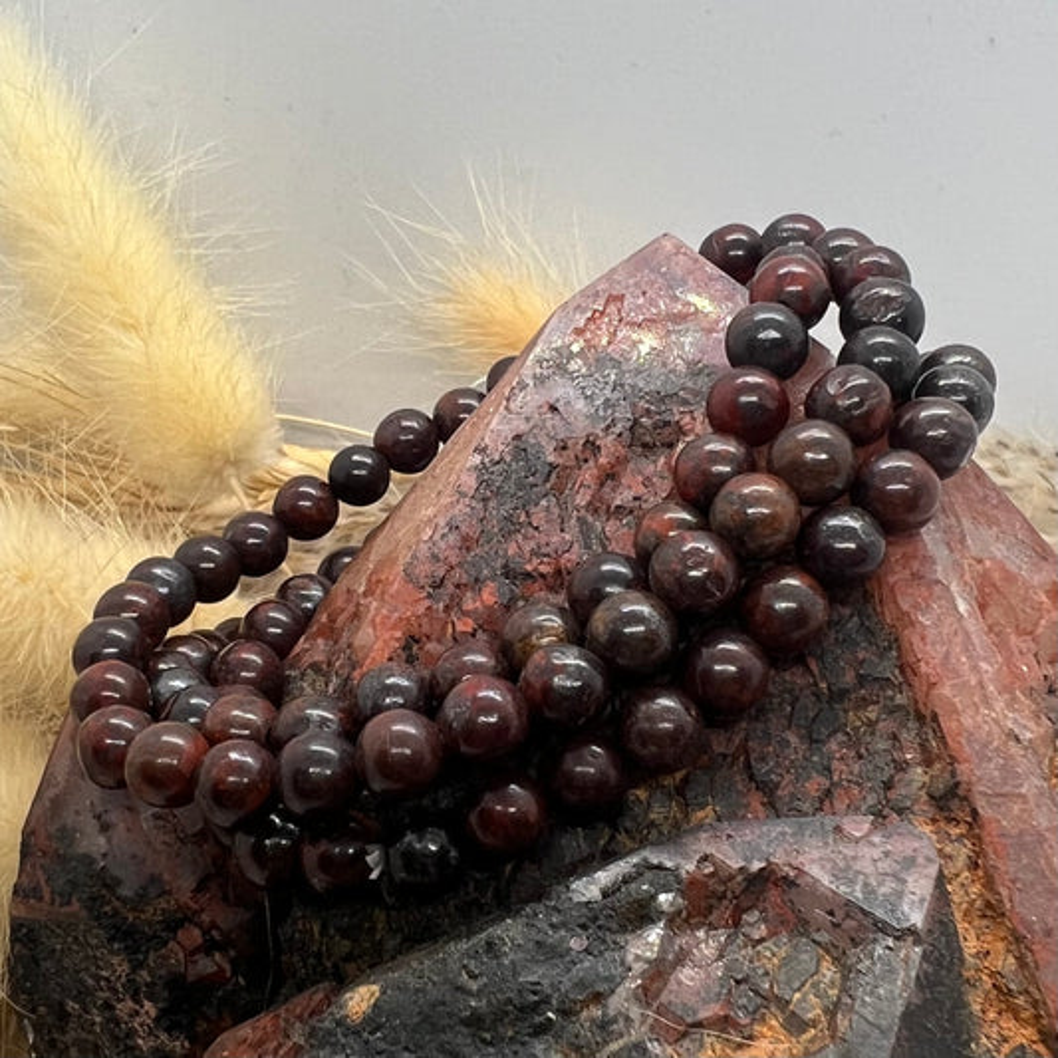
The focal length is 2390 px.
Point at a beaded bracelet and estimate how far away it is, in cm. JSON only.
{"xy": [546, 660], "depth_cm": 16.3}
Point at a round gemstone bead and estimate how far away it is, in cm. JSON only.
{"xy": [785, 610], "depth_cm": 16.4}
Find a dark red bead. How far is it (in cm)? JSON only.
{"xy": [632, 632], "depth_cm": 16.3}
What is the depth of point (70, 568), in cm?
20.5
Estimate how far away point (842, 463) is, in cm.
16.7
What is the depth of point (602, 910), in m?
0.15
